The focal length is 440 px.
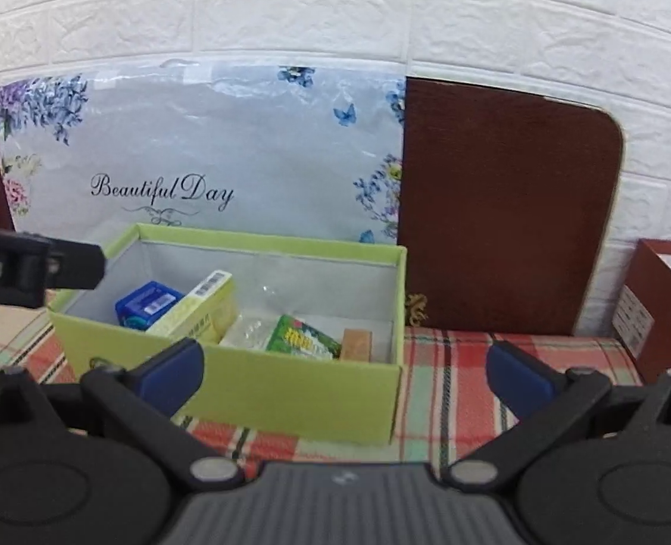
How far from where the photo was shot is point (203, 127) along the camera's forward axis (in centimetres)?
38.4

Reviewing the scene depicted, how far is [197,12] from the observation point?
35.3cm

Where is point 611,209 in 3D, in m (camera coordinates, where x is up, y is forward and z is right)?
(0.056, 0.371, 0.270)

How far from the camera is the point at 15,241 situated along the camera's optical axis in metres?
0.093

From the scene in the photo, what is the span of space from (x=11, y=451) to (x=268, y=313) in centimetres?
40.2

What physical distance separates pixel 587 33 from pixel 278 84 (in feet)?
0.954

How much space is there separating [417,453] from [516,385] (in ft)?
0.773

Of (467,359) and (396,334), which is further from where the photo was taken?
(467,359)

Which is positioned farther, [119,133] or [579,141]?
[119,133]

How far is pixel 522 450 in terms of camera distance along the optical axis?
0.206ft

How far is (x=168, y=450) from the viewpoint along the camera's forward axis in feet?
0.208

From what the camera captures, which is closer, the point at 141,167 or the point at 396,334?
the point at 396,334

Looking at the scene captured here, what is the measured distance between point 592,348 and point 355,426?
272 millimetres

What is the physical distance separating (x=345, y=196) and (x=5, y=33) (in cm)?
47.5

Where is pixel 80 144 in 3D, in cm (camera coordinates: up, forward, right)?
(13.2, 40.6, -27.7)

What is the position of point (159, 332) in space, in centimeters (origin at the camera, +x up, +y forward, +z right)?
(-4.8, 32.5, -13.6)

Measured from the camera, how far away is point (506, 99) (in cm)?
34.1

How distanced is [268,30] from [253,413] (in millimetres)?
327

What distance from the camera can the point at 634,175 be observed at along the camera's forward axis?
37.0cm

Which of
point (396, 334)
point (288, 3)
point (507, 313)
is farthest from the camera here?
point (507, 313)

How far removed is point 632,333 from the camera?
15.19 inches

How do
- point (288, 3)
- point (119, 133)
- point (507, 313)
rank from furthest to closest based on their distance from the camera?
point (507, 313) > point (119, 133) > point (288, 3)

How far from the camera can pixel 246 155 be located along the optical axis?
0.392m
